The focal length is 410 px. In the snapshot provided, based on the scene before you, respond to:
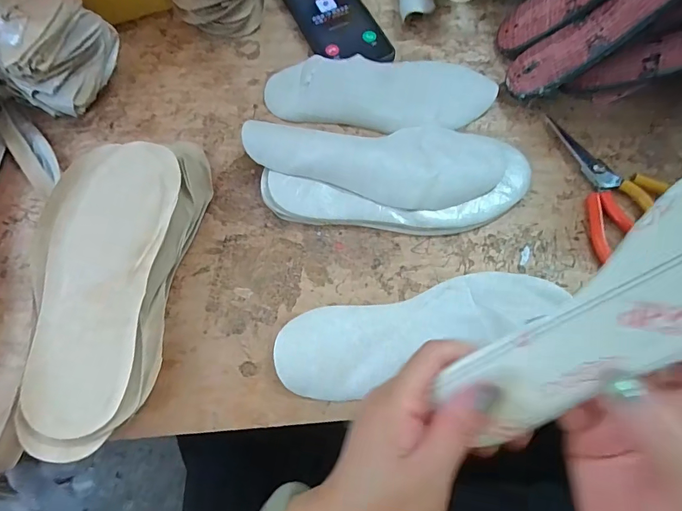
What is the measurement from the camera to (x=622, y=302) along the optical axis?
193mm

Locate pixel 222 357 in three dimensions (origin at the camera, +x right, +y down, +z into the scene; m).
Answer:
(-0.098, 0.084, 0.335)

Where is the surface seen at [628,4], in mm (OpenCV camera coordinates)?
(244, -213, 346)

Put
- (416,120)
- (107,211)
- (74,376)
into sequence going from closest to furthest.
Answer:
1. (74,376)
2. (107,211)
3. (416,120)

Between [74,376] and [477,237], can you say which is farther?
[477,237]

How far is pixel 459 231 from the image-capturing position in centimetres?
36.9

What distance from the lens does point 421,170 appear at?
0.36 m

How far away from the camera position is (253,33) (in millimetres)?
472

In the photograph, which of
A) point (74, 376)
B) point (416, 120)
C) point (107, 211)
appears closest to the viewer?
point (74, 376)

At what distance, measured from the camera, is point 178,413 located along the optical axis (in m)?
0.32

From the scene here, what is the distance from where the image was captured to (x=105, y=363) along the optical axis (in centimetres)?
29.9

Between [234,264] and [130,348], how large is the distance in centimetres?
10.7

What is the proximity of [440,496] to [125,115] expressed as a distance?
1.483 feet

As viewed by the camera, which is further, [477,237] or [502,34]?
[502,34]

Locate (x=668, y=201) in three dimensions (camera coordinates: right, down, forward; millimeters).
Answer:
(143, -24, 178)

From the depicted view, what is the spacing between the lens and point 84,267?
33.3 cm

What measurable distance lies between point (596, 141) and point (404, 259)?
0.23 meters

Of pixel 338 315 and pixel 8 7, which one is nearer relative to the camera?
pixel 338 315

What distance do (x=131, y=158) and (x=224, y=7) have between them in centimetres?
20.2

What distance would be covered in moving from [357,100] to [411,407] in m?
0.32

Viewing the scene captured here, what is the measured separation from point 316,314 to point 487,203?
18.4 cm

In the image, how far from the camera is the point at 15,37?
1.201 feet

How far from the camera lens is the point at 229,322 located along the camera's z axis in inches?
13.62
